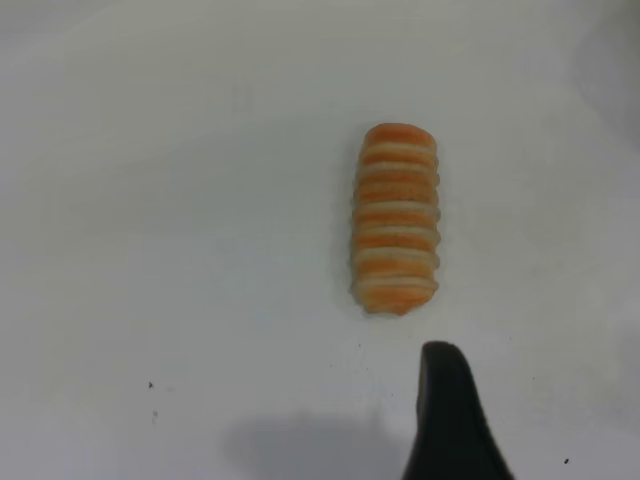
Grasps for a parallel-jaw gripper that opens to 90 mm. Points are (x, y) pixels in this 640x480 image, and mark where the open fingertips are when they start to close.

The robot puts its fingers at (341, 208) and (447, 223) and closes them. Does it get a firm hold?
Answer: Yes

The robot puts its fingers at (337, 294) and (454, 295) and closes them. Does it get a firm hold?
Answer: No

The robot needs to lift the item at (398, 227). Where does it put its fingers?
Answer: [[338, 218], [451, 221]]

